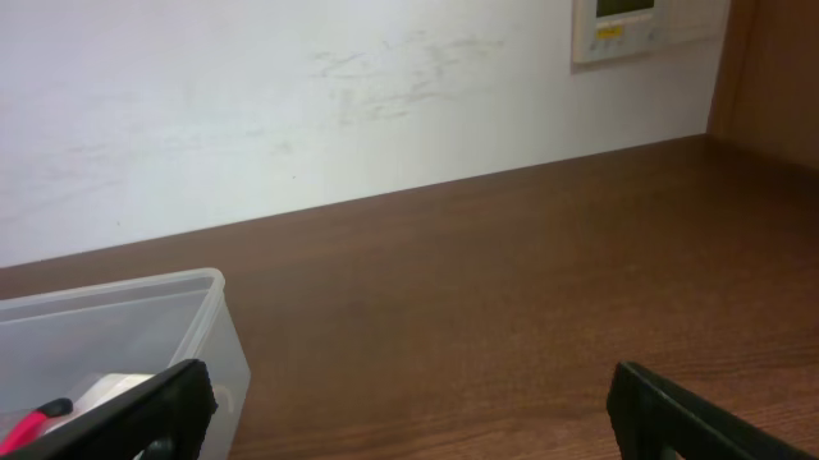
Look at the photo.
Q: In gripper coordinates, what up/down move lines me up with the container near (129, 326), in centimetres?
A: 12.5 cm down
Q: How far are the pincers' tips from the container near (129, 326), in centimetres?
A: about 30.2 cm
